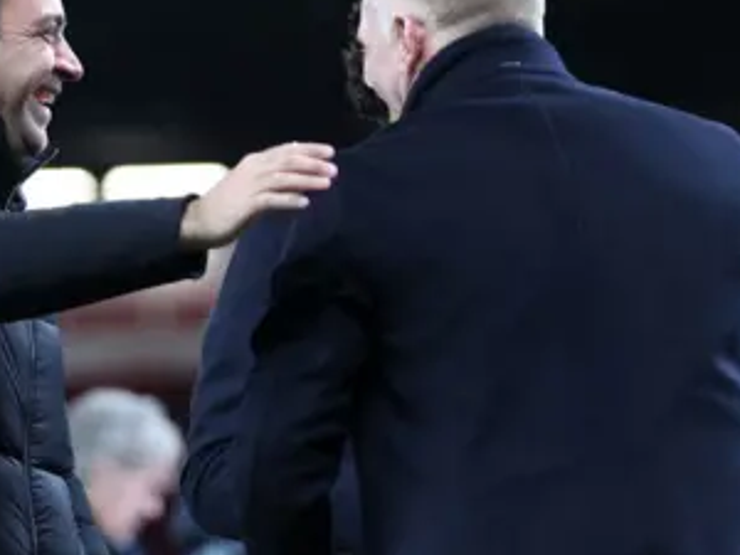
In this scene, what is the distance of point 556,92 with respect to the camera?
26.3 ft

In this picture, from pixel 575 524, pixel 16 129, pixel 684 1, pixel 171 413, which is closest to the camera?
pixel 575 524

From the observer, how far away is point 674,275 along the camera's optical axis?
306 inches

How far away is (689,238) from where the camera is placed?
7.85 metres

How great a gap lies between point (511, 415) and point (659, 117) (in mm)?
586

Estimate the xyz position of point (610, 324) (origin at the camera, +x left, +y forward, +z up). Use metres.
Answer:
(-0.28, 7.68, -0.05)

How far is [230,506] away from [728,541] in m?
2.14

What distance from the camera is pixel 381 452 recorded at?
7768 millimetres

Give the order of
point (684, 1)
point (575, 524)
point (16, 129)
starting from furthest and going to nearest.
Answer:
1. point (684, 1)
2. point (16, 129)
3. point (575, 524)

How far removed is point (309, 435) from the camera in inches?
303

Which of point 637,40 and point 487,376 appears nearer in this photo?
point 487,376

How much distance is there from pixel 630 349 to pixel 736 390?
0.19 metres

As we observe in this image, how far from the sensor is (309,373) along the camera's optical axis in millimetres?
7671

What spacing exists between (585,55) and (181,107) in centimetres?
503

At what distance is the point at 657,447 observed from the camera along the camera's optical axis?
7622 mm

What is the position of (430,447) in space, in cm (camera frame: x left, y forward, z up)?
(-7, 765, -20)

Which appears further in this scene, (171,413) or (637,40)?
(171,413)

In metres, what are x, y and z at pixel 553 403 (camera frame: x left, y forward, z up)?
(-0.21, 7.61, -0.15)

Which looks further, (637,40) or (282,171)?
(637,40)

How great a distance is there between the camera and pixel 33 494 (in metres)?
8.96

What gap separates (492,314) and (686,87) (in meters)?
26.4

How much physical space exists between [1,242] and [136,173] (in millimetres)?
32430

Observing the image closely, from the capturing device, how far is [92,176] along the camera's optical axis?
1612 inches
